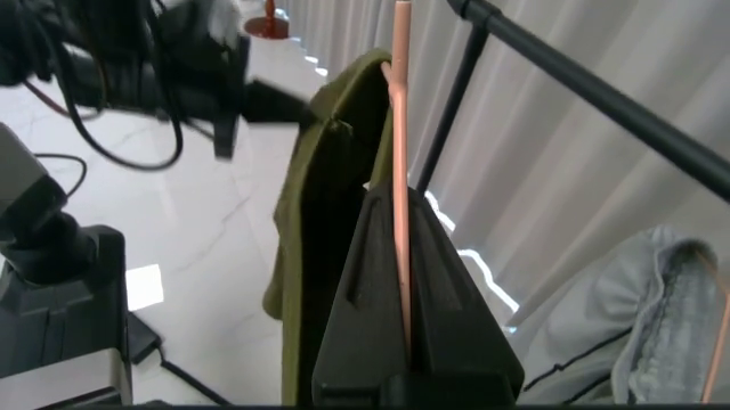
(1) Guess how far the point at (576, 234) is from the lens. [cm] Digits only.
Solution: 118.8
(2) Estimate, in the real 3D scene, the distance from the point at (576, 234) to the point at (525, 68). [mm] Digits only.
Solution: 557
